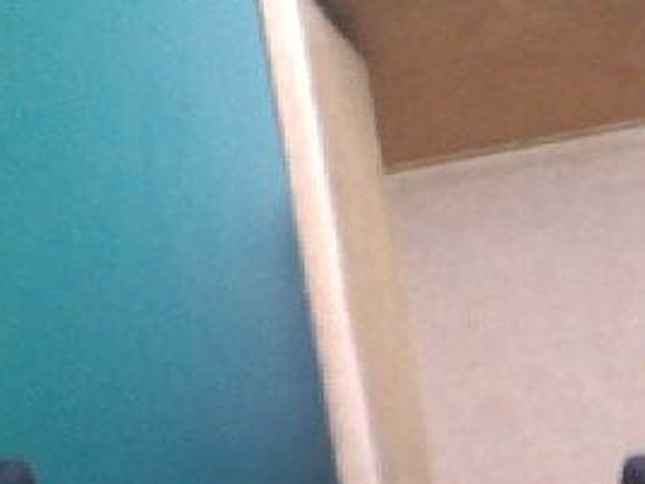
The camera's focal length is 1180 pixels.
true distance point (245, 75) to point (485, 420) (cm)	8.6
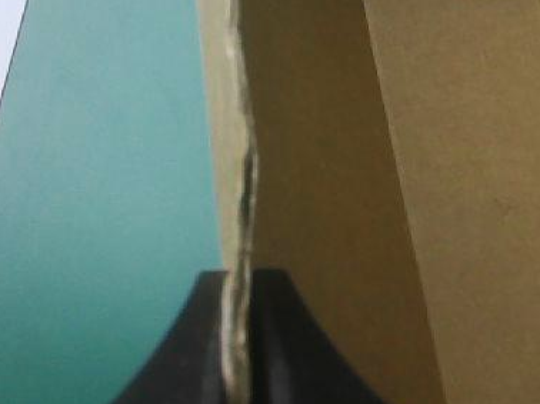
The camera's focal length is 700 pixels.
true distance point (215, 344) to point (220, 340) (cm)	0.2
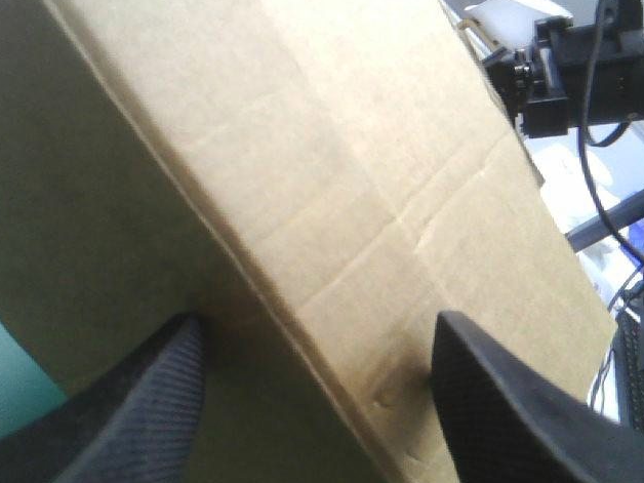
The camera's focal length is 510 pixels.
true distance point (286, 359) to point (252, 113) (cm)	5.5
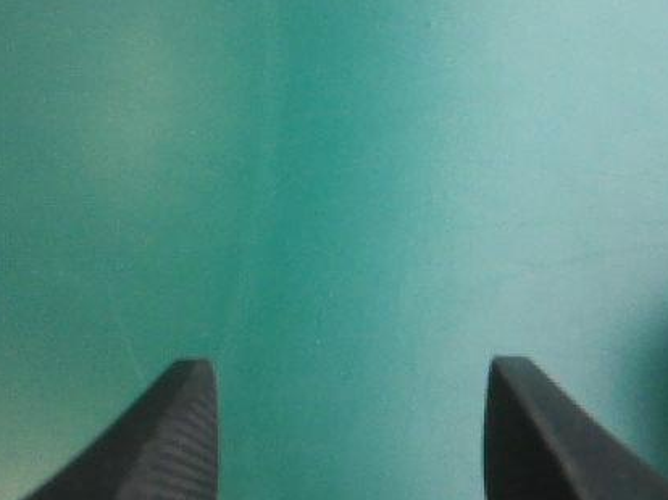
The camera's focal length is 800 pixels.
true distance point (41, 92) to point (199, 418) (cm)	29.5
